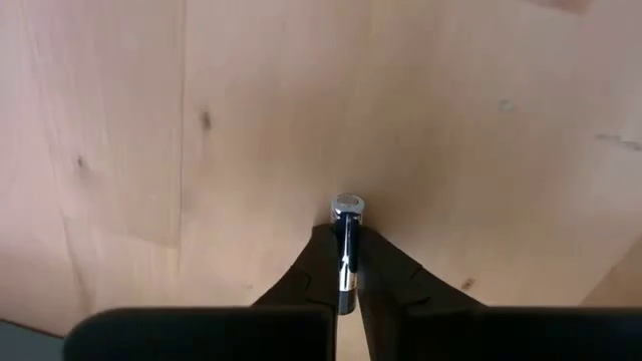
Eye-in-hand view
Which is nearest the camera out of the slim dark battery located at <348, 255> and the point at <585, 19>? -> the point at <585, 19>
Could you estimate how far the point at <260, 205> is from the camera? Roughly is fine. -> 10cm
What is the true 3D distance from the slim dark battery located at <348, 255> to the point at <340, 346>? Roughly is fine. -> 5cm
Give me the direct distance from the point at <260, 205> to the point at <355, 218>. Roughly is fine. -> 3cm
Tell me how much more distant the point at <114, 282> is than the point at <45, 113>. Roughly is fine. -> 3cm
Please tell me whether the point at <340, 346> or the point at <355, 218> is farther from the camera. -> the point at <340, 346>
Distance, the point at <41, 100> to the point at <114, 282>? Roughly is fine. -> 7cm
At what distance from the camera does the point at <41, 100> appear? Roughly is fine. -> 9cm
